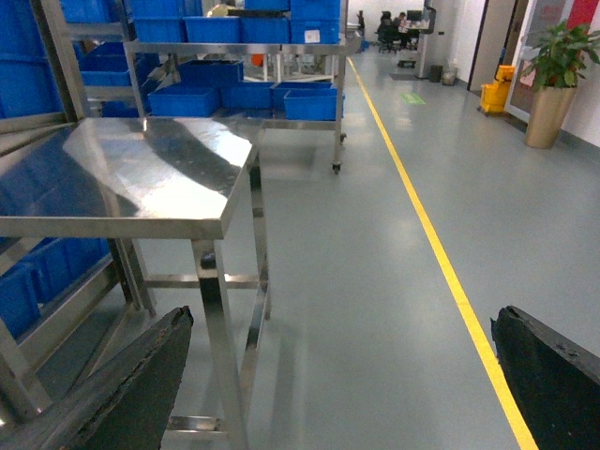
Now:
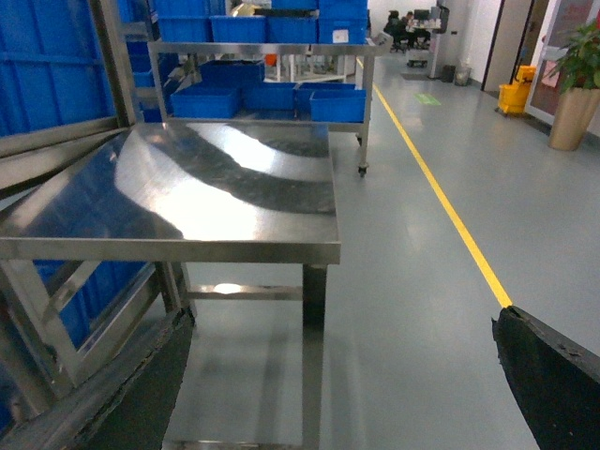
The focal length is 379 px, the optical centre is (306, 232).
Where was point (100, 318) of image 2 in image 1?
[52, 304]
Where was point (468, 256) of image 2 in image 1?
[429, 249]
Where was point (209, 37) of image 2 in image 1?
[184, 38]
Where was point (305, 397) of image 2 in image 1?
[220, 369]
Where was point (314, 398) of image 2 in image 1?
[229, 370]
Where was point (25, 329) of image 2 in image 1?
out of view
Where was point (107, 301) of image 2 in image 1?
[61, 288]
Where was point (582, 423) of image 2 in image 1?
on the gripper
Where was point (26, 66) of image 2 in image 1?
out of view
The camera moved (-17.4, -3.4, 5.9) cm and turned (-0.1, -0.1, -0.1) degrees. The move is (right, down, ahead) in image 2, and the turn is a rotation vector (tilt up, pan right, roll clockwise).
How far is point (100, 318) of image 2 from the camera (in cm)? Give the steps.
Same point in image 1: (52, 304)
Lens distortion: small
Corrected for the turn = (52, 304) rotated by (0.1, 0.1, 0.1) degrees = (53, 303)
Disparity in x = 53 − 100 = -47 px
Pixels from centre = 53 − 306 = -253 px
Depth = (focal length × move right − pixels from centre × move ahead) / disparity = (379 × (-17.4) − (-253) × 5.9) / (-47) = (-6594.6 − (-1492.7)) / (-47) = -5101.9 / (-47) = 108.6 cm
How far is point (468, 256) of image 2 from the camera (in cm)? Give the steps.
Same point in image 1: (429, 249)
Lens distortion: small
Corrected for the turn = (429, 249) rotated by (0.1, 0.1, 0.1) degrees = (430, 249)
Disparity in x = 430 − 468 = -38 px
Pixels from centre = 430 − 306 = 124 px
Depth = (focal length × move right − pixels from centre × move ahead) / disparity = (379 × (-17.4) − 124 × 5.9) / (-38) = (-6594.6 − 731.6) / (-38) = -7326.2 / (-38) = 192.8 cm
